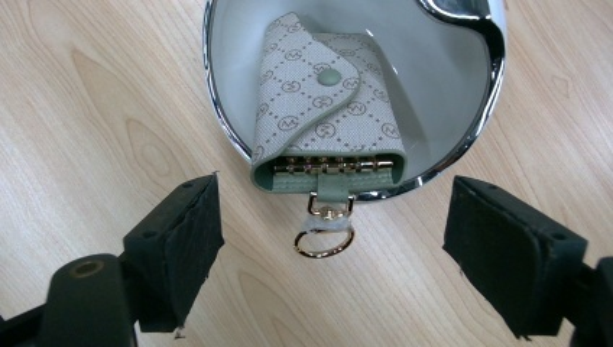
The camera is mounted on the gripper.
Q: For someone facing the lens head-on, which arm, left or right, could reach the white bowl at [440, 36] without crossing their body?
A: left
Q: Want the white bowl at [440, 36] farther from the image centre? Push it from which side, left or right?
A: left
